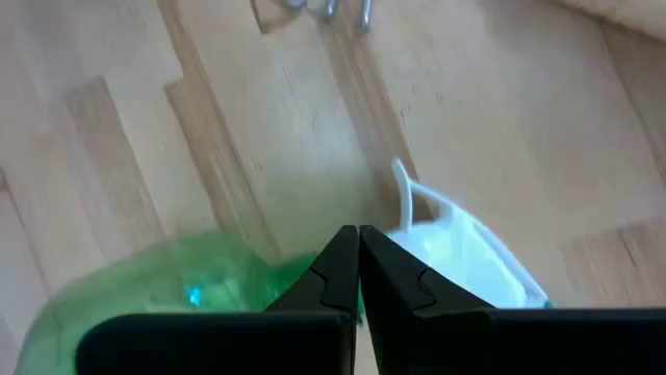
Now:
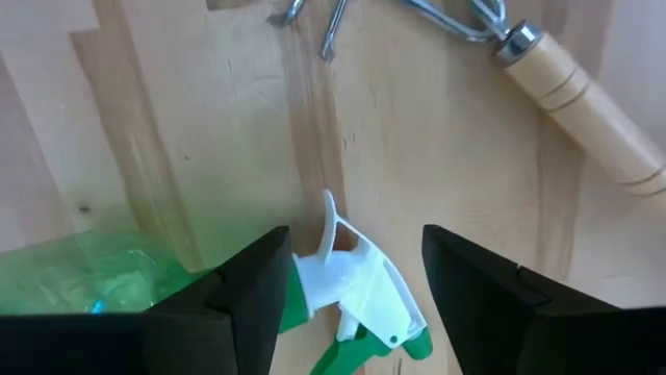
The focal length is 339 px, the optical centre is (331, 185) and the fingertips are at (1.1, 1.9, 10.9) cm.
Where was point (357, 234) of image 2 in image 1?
[436, 199]
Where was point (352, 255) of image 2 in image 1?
[437, 224]
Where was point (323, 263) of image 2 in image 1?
[404, 233]
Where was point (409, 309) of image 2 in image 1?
[520, 279]
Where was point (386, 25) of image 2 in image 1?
out of view
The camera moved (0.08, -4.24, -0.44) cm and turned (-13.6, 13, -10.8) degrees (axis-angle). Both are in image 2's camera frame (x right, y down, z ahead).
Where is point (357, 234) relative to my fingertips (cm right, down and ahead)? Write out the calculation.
Match in image 1: (436, 199)
Lens distortion: small
With the camera's turn undone = (436, 199) rotated by (13.6, -13, 10.8) degrees = (360, 131)
Disparity in y = 131 - 234 = -103 px
Pixels from centre = 131 - 185 = -54 px
Depth = (focal length * move down - pixels from centre * move ahead) / disparity = (339 * (-4.24) - (-54) * (-0.44)) / (-103) = (-1437.36 - 23.76) / (-103) = -1461.12 / (-103) = 14.2 cm
Right of the camera = (x - centre x) * depth / focal length = (357 - 331) * 14.2 / 339 = 1.1 cm
Down from the camera = (y - centre y) * depth / focal length = (234 - 185) * 14.2 / 339 = 2.1 cm
From the fingertips = (right, down, depth) - fingertips = (1.1, 2.1, 14.2) - (1.1, 1.9, 10.9) = (0.0, 0.2, 3.3) cm
Between the fingers? no
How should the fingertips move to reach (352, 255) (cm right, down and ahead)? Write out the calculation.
Match in image 1: (437, 224)
Lens distortion: small
With the camera's turn undone = (437, 224) rotated by (13.6, -13, 10.8) degrees = (355, 155)
Disparity in y = 155 - 255 = -100 px
Pixels from centre = 155 - 185 = -30 px
Depth = (focal length * move down - pixels from centre * move ahead) / disparity = (339 * (-4.24) - (-30) * (-0.44)) / (-100) = (-1437.36 - 13.2) / (-100) = -1450.56 / (-100) = 14.5 cm
Right of the camera = (x - centre x) * depth / focal length = (352 - 331) * 14.5 / 339 = 0.9 cm
Down from the camera = (y - centre y) * depth / focal length = (255 - 185) * 14.5 / 339 = 3.0 cm
From the fingertips = (right, down, depth) - fingertips = (0.9, 3.0, 14.5) - (1.1, 1.9, 10.9) = (-0.2, 1.1, 3.6) cm
Between the fingers? no
